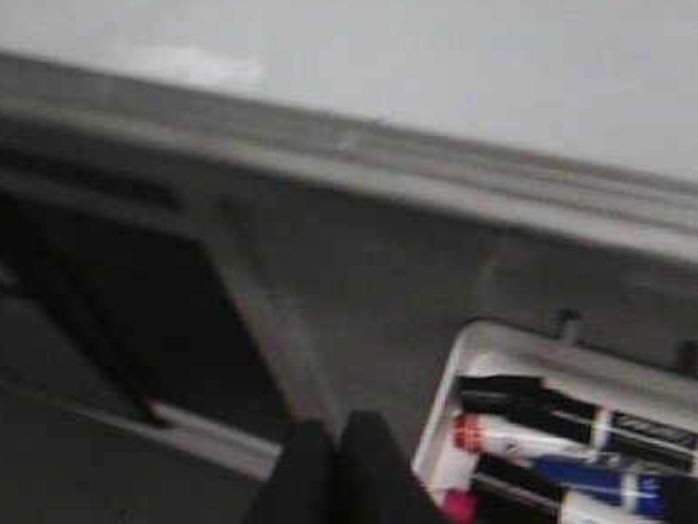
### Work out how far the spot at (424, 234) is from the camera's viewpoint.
Maybe 22.2 centimeters.

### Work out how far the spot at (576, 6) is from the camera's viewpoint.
Maybe 18.8 centimeters.

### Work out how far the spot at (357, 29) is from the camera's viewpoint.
Maybe 20.9 centimeters.

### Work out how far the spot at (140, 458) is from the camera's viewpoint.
Maybe 115.4 centimeters.

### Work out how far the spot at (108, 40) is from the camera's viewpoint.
Maybe 24.0 centimeters.

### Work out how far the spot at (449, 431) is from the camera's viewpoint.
Maybe 33.1 centimeters.

